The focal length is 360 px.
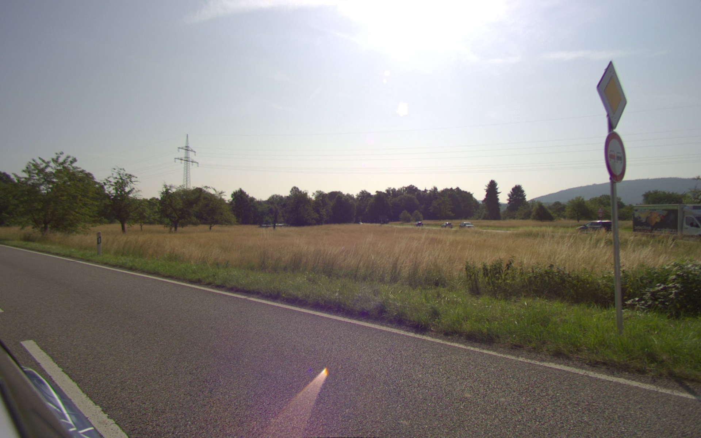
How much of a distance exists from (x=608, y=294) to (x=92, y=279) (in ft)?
36.3

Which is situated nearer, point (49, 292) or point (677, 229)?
point (49, 292)

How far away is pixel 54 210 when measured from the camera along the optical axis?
26.7 metres

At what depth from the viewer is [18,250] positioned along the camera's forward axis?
1729 cm

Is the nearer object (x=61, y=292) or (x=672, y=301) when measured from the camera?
(x=672, y=301)

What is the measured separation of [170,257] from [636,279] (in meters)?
13.0

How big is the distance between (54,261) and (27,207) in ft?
64.6

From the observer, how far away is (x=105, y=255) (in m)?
13.5

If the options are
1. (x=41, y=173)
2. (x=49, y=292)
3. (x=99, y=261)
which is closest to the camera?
(x=49, y=292)

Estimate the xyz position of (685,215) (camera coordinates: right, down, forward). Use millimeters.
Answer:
(25843, -157, 27662)

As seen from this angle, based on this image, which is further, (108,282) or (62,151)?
(62,151)

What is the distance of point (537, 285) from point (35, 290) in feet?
33.2

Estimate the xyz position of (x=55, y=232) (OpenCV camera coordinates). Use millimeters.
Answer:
(-21632, 1043, 27208)

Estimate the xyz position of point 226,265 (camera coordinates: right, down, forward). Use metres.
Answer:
(-3.52, 1.38, 10.78)

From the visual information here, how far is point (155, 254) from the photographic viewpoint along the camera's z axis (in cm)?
1390

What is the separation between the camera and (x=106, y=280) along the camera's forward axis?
8.84m

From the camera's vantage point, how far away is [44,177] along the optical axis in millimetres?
26811

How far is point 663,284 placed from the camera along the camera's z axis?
236 inches

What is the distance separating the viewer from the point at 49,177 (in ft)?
89.9

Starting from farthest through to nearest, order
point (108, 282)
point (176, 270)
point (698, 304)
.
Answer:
1. point (176, 270)
2. point (108, 282)
3. point (698, 304)

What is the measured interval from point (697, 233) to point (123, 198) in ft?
180

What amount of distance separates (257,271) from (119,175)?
41971 millimetres

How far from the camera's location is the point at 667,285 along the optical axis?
5961mm
